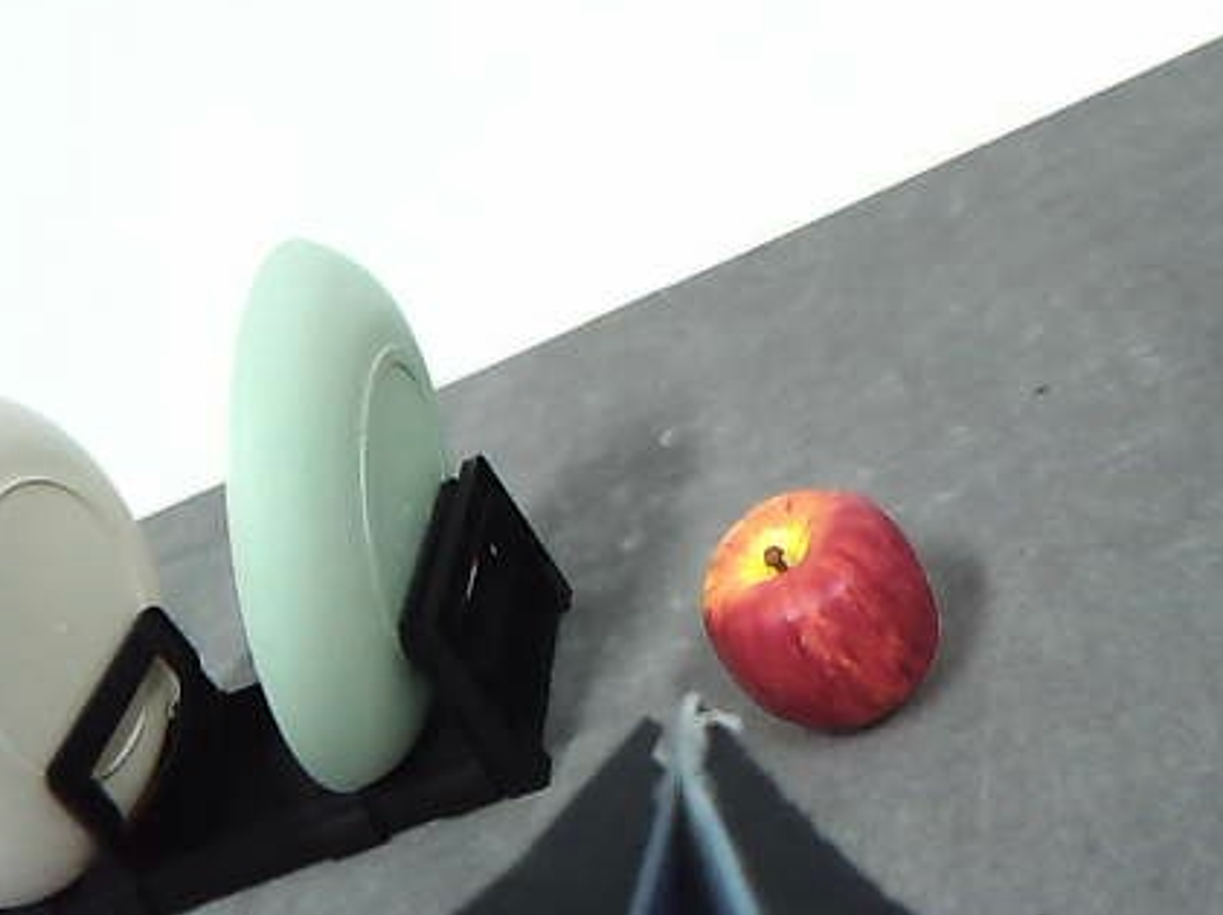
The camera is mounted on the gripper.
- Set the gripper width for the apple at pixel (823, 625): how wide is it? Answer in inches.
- 3.0 in
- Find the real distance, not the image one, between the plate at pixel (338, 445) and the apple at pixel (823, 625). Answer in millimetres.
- approx 159 mm
